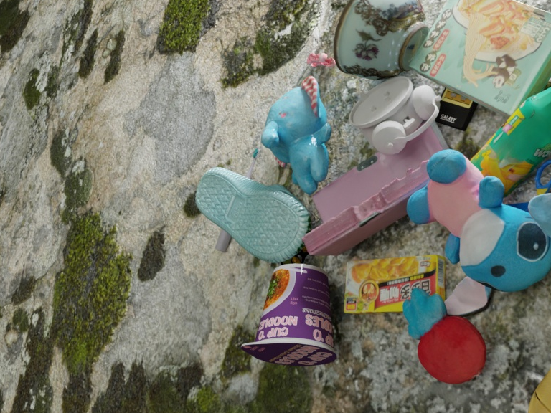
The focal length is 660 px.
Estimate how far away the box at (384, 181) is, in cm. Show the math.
Edges: (435, 122), (309, 253)
Actual size ≈ 25.7 cm
Size in the image = sqrt((435 - 309)^2 + (253 - 122)^2) = 182 px
Depth = focal length * actual size / size in the image = 660 * 25.7 / 182 = 93.2 cm
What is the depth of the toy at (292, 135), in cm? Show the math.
Edges: (309, 75), (309, 194)
Actual size ≈ 18.8 cm
Size in the image = 194 - 75 = 119 px
Depth = focal length * actual size / size in the image = 660 * 18.8 / 119 = 104.3 cm
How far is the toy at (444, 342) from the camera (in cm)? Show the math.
Edges: (402, 305), (480, 372)
Actual size ≈ 13.0 cm
Size in the image = sqrt((480 - 402)^2 + (372 - 305)^2) = 103 px
Depth = focal length * actual size / size in the image = 660 * 13.0 / 103 = 83.3 cm
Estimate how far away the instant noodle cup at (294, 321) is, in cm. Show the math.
Edges: (288, 263), (288, 365)
Actual size ≈ 14.7 cm
Size in the image = 365 - 263 = 102 px
Depth = focal length * actual size / size in the image = 660 * 14.7 / 102 = 95.1 cm
